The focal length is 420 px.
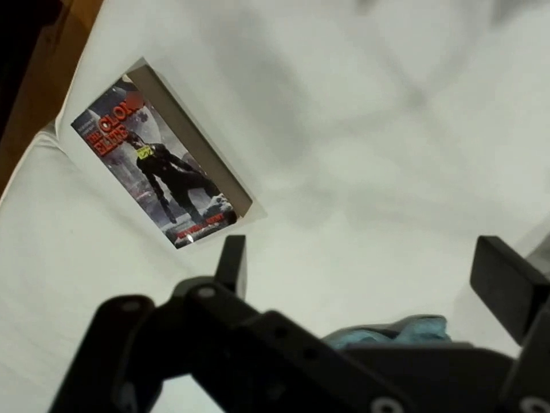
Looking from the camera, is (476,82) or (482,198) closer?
(476,82)

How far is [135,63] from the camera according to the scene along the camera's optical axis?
1.335ft

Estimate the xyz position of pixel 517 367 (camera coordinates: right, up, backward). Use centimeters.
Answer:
(4.5, -3.0, -7.8)

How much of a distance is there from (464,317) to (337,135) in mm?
242

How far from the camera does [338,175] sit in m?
0.405

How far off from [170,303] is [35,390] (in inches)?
36.08

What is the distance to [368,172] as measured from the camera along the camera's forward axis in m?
0.394

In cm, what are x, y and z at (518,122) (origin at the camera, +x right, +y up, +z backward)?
(19.4, 6.7, -33.4)

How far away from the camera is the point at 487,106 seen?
0.335 meters

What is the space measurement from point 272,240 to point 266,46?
0.205 m

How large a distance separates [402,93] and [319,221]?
0.153m

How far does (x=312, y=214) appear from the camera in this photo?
1.432ft

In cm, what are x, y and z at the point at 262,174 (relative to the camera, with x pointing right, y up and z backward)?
(-1.3, 3.2, -42.9)

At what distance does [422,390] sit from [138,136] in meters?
0.372

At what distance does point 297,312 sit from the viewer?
51.4 centimetres

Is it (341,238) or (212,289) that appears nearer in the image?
(212,289)

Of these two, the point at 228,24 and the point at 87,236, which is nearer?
the point at 228,24

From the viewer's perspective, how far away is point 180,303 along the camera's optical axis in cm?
11.6

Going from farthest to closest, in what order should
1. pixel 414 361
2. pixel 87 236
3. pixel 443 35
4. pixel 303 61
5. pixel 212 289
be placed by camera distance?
pixel 87 236 → pixel 303 61 → pixel 443 35 → pixel 212 289 → pixel 414 361

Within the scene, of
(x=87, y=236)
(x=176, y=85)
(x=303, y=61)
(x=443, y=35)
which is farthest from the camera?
(x=87, y=236)

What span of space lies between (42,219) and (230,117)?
1.109 feet

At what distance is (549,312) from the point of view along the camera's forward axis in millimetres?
98

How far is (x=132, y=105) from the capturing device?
0.386m
